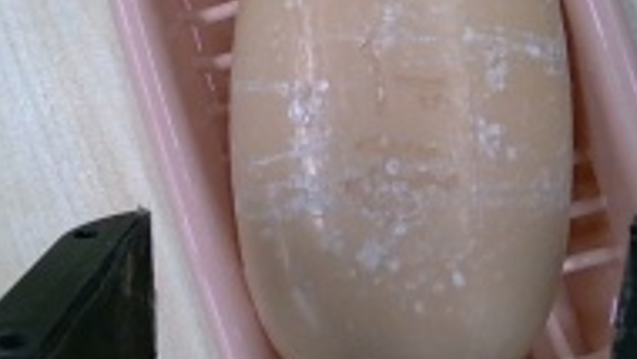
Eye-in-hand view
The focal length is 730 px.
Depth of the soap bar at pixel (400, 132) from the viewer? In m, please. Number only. 0.114
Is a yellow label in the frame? Nope
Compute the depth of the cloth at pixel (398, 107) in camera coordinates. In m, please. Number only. Not in frame
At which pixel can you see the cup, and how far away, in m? Not found
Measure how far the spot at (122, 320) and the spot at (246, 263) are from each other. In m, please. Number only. 0.043
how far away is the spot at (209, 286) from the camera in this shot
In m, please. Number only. 0.128
